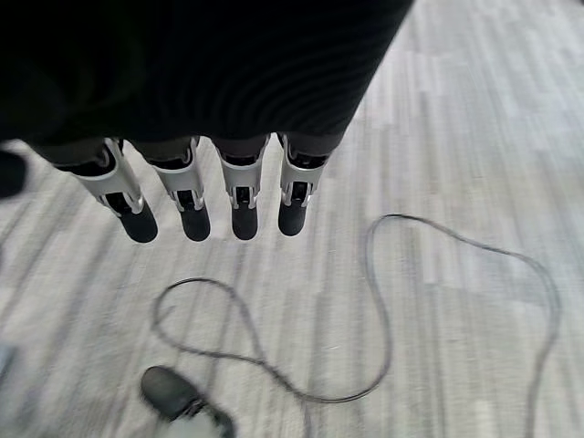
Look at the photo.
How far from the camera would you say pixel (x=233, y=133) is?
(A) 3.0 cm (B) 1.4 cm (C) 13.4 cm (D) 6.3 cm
D
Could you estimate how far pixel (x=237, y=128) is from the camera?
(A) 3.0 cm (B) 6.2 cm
B
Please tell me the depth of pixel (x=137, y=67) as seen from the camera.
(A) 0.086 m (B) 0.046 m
B
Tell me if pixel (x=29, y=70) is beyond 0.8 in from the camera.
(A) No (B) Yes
B
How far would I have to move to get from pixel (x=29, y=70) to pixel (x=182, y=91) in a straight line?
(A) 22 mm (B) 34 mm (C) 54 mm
A
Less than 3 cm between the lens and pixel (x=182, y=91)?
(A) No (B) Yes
A
